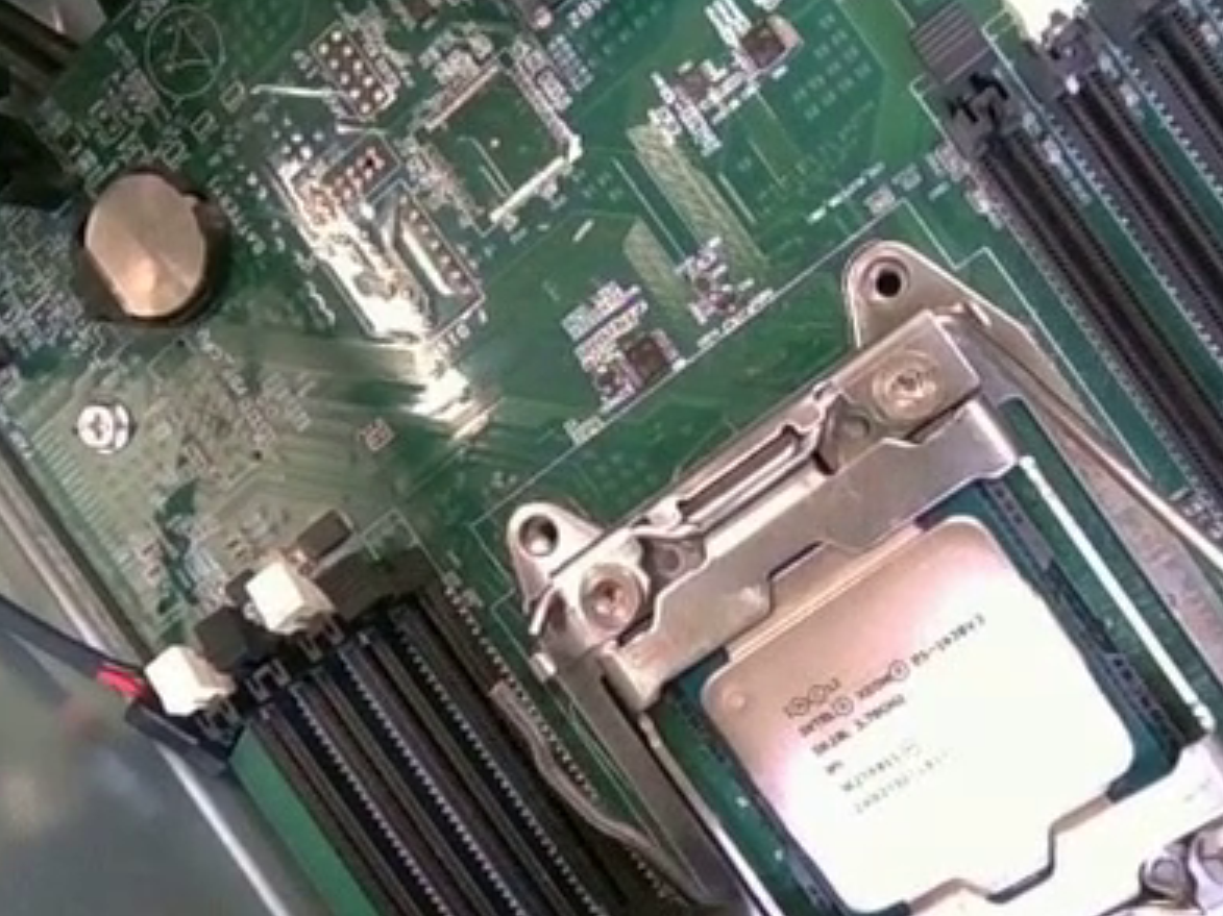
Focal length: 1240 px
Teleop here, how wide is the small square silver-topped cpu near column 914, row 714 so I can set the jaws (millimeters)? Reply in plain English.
The estimated width of the small square silver-topped cpu near column 914, row 714 is 42 millimeters.
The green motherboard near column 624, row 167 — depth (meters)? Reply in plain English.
The distance from the camera to the green motherboard near column 624, row 167 is 0.159 meters.
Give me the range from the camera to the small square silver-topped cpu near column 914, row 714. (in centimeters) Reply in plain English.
Looking through the camera, the small square silver-topped cpu near column 914, row 714 is about 15.4 centimeters away.
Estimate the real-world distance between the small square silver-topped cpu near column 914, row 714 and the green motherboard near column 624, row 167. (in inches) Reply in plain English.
Going straight from the small square silver-topped cpu near column 914, row 714 to the green motherboard near column 624, row 167 covers 3.1 inches.
